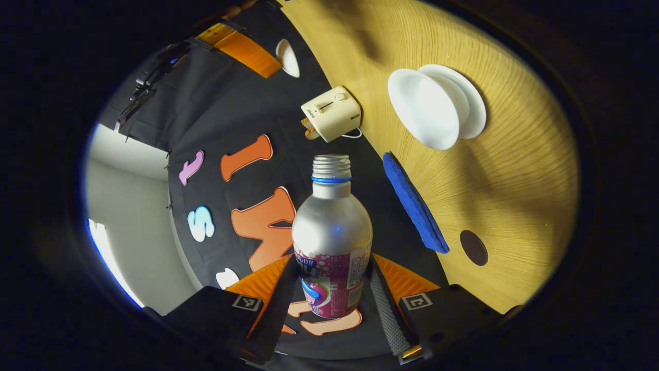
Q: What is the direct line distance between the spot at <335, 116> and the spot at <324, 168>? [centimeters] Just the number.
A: 36.7
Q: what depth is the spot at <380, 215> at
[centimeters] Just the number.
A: 51.4
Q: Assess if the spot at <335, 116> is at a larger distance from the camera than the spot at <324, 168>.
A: yes
